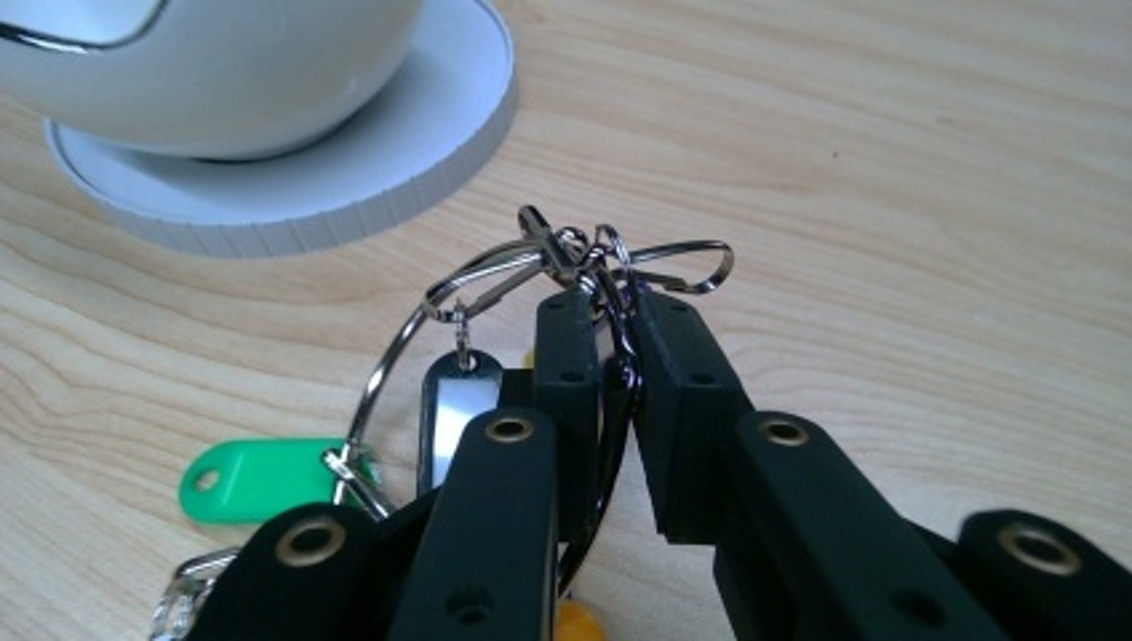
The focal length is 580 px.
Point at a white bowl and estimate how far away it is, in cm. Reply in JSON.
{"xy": [198, 78], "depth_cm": 13.6}
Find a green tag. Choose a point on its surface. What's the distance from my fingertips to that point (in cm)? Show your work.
Where the fingertips would meet: at (610, 354), depth ≈ 11.2 cm
Green tag: at (257, 476), depth ≈ 13.9 cm
Ahead = object depth − fingertip depth = 13.9 − 11.2 = 2.7 cm
Right of the fingertips ≈ -8.3 cm
Down from the fingertips ≈ 3.1 cm
Distance = √(ahead² + right² + down²) = √(2.7² + (-8.3)² + 3.1²) = 9.3 cm
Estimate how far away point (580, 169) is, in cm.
20.9
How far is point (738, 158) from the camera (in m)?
0.21
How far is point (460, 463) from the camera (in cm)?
6.7
